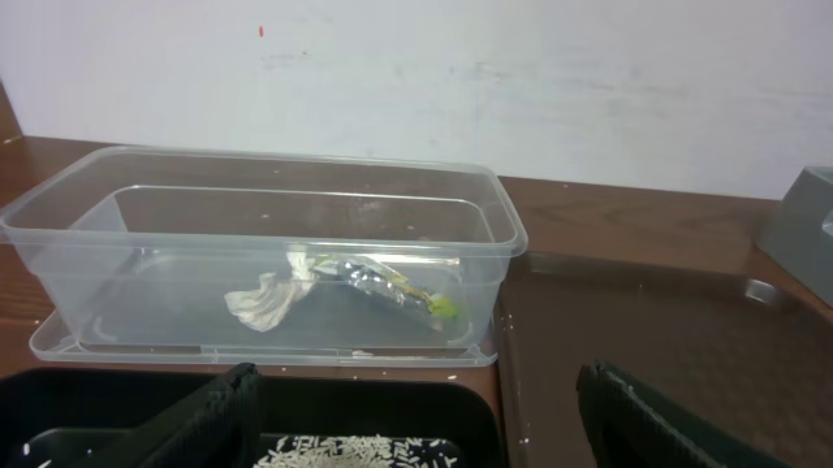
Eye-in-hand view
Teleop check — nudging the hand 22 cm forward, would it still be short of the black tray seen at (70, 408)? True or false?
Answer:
false
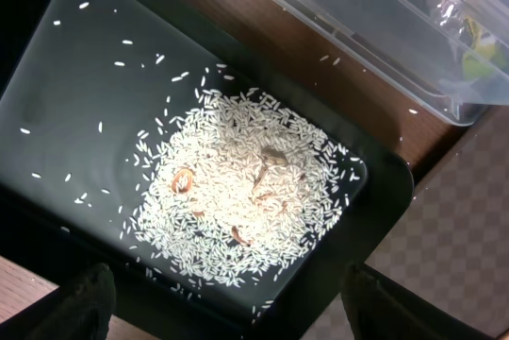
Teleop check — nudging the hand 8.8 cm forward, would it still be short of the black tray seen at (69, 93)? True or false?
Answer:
true
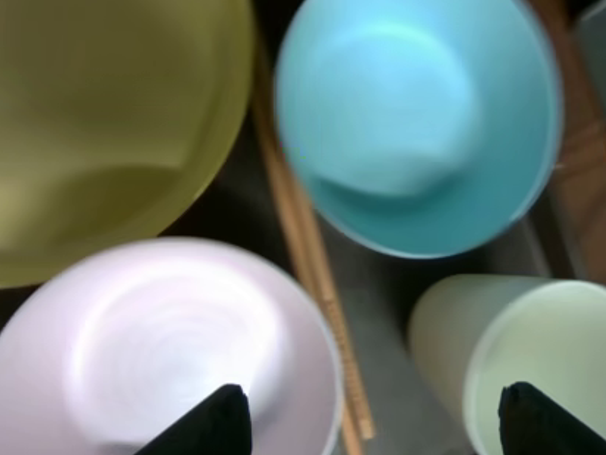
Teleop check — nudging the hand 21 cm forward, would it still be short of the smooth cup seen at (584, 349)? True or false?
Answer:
false
